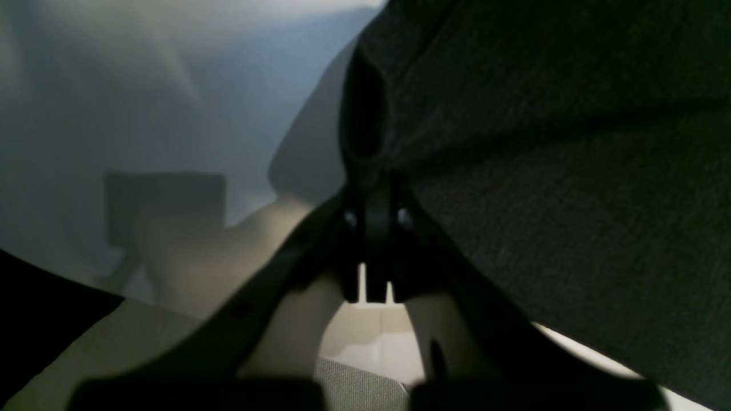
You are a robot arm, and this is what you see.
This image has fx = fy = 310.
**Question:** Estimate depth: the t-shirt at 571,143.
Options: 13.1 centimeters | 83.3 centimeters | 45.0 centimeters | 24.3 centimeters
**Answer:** 13.1 centimeters

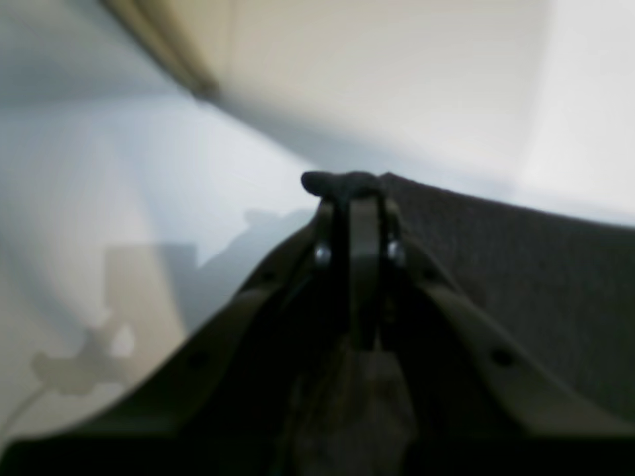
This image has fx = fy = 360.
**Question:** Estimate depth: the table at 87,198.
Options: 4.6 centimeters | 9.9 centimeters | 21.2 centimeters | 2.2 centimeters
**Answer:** 21.2 centimeters

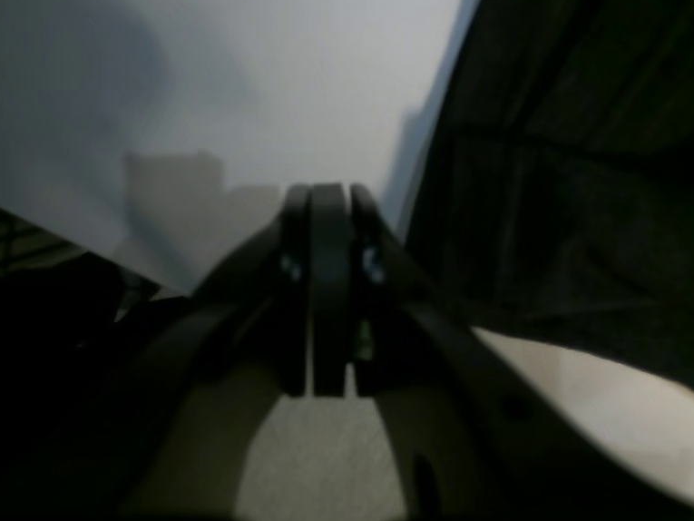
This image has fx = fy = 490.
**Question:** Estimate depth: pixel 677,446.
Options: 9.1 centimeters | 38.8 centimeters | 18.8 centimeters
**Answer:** 18.8 centimeters

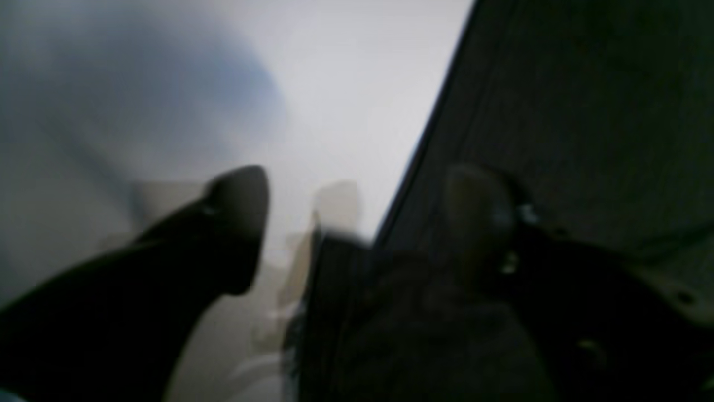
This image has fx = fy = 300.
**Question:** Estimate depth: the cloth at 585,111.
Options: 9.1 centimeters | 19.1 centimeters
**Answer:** 19.1 centimeters

